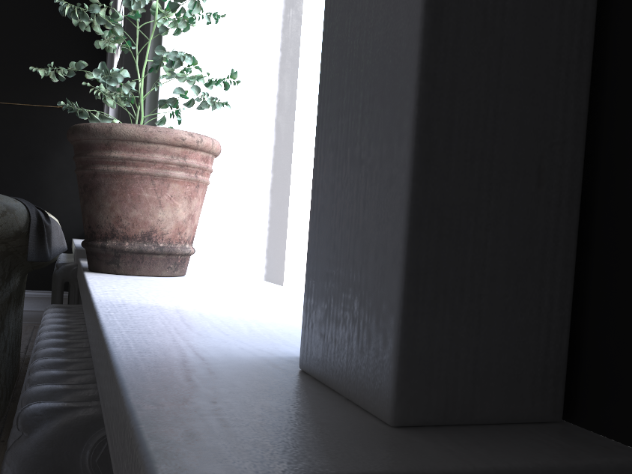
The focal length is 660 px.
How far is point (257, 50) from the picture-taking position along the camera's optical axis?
6.95 feet

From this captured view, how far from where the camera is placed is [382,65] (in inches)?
18.3

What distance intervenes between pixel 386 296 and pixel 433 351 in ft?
0.15

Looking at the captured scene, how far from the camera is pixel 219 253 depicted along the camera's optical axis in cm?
209

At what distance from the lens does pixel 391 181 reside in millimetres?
439

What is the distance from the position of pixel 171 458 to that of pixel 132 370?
211 millimetres

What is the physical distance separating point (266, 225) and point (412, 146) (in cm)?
174

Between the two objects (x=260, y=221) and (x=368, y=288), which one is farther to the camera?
(x=260, y=221)

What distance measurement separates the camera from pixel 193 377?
0.52 metres

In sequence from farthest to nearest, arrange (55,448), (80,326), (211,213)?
(211,213)
(80,326)
(55,448)

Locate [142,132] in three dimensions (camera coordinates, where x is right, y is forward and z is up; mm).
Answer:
(-385, 1470, 232)

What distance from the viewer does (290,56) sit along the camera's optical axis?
2156 millimetres

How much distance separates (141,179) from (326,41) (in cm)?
101

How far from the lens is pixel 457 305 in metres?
0.43

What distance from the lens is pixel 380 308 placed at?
17.3 inches

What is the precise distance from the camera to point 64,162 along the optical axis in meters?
6.56

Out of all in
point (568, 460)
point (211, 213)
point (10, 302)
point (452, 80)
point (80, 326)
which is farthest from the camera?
point (10, 302)

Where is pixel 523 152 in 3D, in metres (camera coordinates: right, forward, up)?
(0.14, 0.45, 0.06)

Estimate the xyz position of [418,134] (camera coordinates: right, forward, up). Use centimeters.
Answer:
(6, 42, 6)

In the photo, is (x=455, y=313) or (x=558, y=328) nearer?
(x=455, y=313)

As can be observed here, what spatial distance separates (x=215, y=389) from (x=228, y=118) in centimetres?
169

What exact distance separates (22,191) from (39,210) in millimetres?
3780

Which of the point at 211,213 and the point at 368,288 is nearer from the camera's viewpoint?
the point at 368,288
